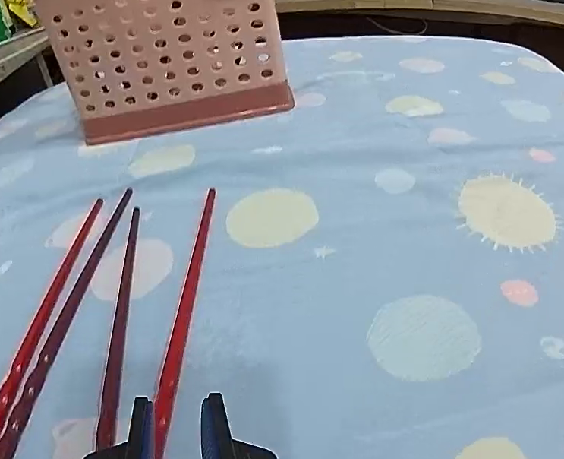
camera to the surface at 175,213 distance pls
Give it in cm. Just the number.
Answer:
27.9
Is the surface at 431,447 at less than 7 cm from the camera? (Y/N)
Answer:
N.
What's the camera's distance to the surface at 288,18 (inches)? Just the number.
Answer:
25.8
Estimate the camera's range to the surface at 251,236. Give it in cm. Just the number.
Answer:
25.4
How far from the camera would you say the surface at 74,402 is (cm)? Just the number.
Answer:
17.8
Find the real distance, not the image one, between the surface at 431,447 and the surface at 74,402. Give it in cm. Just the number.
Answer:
14.7
